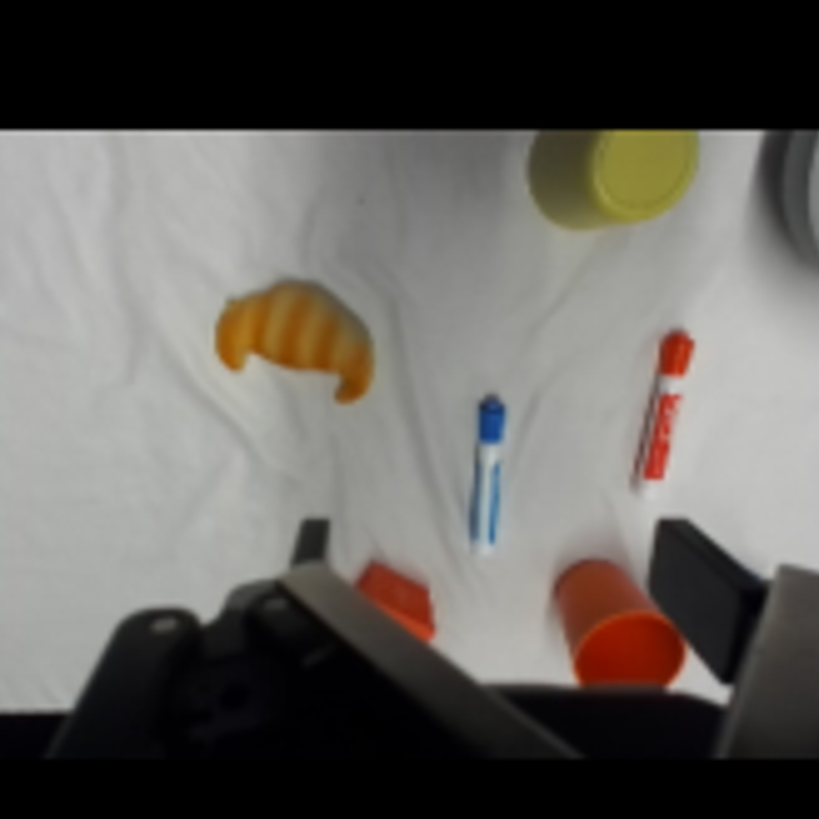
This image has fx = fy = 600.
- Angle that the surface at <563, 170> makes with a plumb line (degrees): 6°
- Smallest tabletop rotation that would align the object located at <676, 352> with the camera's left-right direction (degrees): 87°
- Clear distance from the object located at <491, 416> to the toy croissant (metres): 0.08 m
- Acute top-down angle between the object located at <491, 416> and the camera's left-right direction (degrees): 88°
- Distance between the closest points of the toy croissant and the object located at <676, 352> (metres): 0.21 m
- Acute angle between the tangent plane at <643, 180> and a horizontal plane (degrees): 1°
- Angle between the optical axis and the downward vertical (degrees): 19°
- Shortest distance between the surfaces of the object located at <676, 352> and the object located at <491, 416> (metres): 0.10 m
